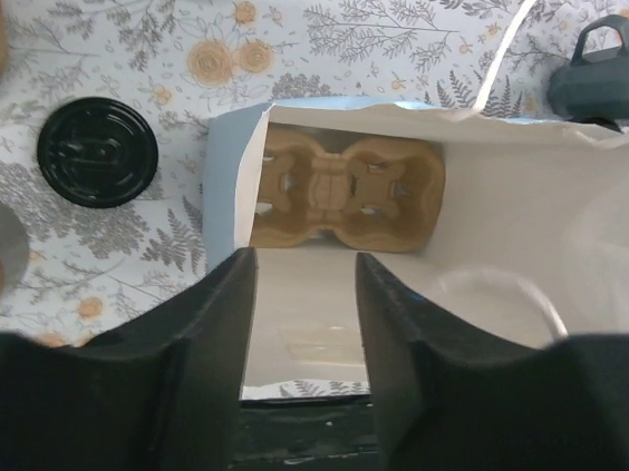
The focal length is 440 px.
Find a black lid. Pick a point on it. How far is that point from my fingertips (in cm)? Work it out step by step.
Where the fingertips would meet: at (304, 260), depth: about 14.9 cm
Black lid: at (97, 147), depth: about 35.8 cm
Ahead = object depth - fingertip depth = 35.8 - 14.9 = 20.9 cm
Right of the fingertips: about -17.2 cm
Down from the fingertips: about -6.8 cm
Distance = sqrt(ahead^2 + right^2 + down^2) = sqrt(20.9^2 + (-17.2)^2 + (-6.8)^2) = 27.9 cm
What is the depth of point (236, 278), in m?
0.12
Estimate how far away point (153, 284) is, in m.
0.41
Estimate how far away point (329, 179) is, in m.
0.39
